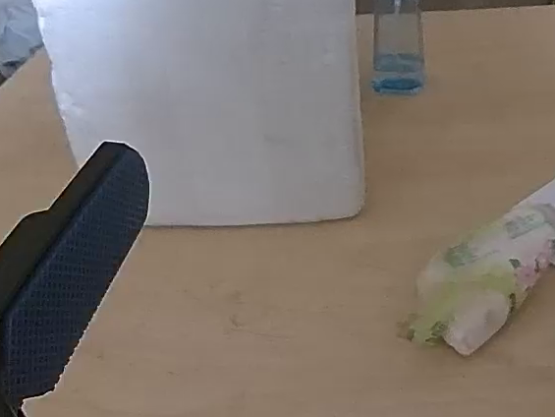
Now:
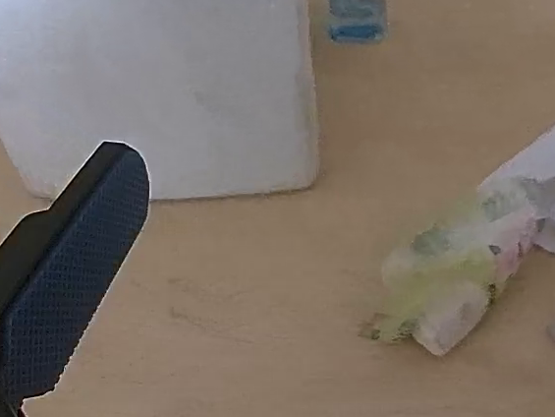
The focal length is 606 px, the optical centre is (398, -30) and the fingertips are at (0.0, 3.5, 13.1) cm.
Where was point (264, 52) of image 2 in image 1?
[321, 97]
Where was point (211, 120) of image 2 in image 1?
[272, 157]
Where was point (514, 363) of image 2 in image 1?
[531, 363]
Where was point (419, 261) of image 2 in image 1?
[450, 271]
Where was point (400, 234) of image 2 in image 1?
[434, 252]
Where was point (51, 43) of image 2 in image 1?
[134, 87]
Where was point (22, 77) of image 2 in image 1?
[104, 115]
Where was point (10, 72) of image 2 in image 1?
[94, 110]
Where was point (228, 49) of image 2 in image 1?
[290, 94]
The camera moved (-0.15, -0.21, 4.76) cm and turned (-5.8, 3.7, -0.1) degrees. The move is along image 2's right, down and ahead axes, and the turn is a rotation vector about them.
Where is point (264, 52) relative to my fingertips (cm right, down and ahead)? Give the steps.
Match in image 1: (321, 97)
Lens distortion: small
With the camera's turn undone = (321, 97) rotated by (5.8, -3.7, 0.1) degrees = (282, 35)
Shift in x = 282 - 264 = 18 px
Pixels from centre = 282 - 398 = -116 px
Depth = (focal length * move right - pixels from centre * move ahead) / shift = (606 * (-0.15) - (-116) * 4.76) / 18 = (-90.9 - (-552.16)) / 18 = 461.26 / 18 = 25.6 cm
Right of the camera = (x - centre x) * depth / focal length = (264 - 398) * 25.6 / 606 = -5.7 cm
Down from the camera = (y - centre y) * depth / focal length = (52 - (-30)) * 25.6 / 606 = 3.5 cm
Offset = (right, down, depth) - fingertips = (-5.7, 3.5, 25.6) - (0.0, 3.5, 13.1) = (-5.7, 0.0, 12.5) cm
Is that point where the fingertips would close? no
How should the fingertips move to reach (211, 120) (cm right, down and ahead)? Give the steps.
Match in image 1: (272, 157)
Lens distortion: significant, but it mostly cancels in the depth
With the camera's turn undone = (272, 157) rotated by (5.8, -3.7, 0.1) degrees = (234, 94)
Shift in y = 94 - 120 = -26 px
Pixels from centre = 94 - (-30) = 124 px
Depth = (focal length * move down - pixels from centre * move ahead) / shift = (606 * (-0.21) - 124 * 4.76) / (-26) = (-127.26 - 590.24) / (-26) = -717.5 / (-26) = 27.6 cm
Right of the camera ~ -9.0 cm
Down from the camera ~ 7.2 cm
Offset = (right, down, depth) - fingertips = (-9.0, 7.2, 27.6) - (0.0, 3.5, 13.1) = (-9.0, 3.7, 14.5) cm
Is that point where the fingertips would close? no
